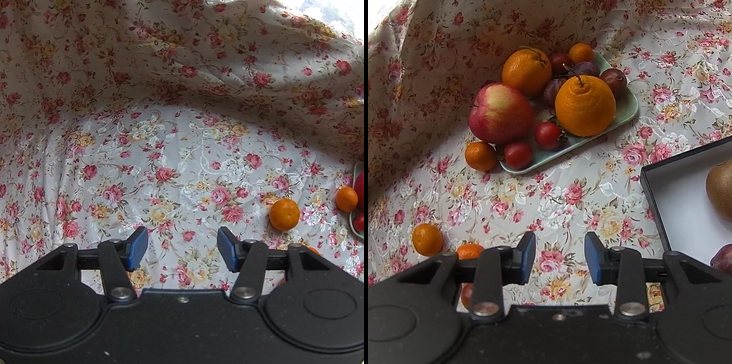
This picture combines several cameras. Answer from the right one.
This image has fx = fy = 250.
Which is nearer to the camera, would you say: the kiwi @ column 731, row 188 or the spot at pixel column 435, row 134? Answer: the kiwi @ column 731, row 188
Which is nearer to the camera, would you say: the small mandarin @ column 481, row 156 or the spot at pixel column 583, row 276? Answer: the spot at pixel column 583, row 276
Which is nearer to the camera, would you say: the spot at pixel column 506, row 189 or the red apple @ column 500, row 114? Answer: the red apple @ column 500, row 114
Which is nearer to the camera, would you say: the pale green plate @ column 631, row 109 or the spot at pixel column 440, row 279? Answer: the spot at pixel column 440, row 279
Which is nearer to the camera, would you say: the spot at pixel column 586, row 99 or the plum @ column 729, row 260? Answer: the plum @ column 729, row 260
For this image, determine the depth of the spot at pixel column 484, row 64. Use centimetres. Round it. Answer: 31 centimeters
